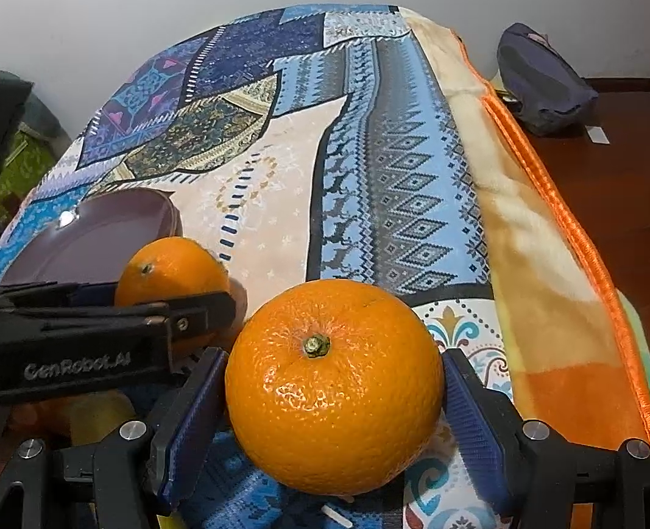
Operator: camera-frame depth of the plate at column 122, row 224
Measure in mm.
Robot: Roughly 291 mm.
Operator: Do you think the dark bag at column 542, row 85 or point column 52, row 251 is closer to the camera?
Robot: Point column 52, row 251 sits closer.
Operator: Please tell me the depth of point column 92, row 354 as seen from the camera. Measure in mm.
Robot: Roughly 94 mm.
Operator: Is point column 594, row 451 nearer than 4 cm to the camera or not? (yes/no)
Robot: No.
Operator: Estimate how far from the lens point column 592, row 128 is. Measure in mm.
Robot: 1149 mm, roughly.
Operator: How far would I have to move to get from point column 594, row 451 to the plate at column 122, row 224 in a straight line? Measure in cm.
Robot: Around 33.8 cm.
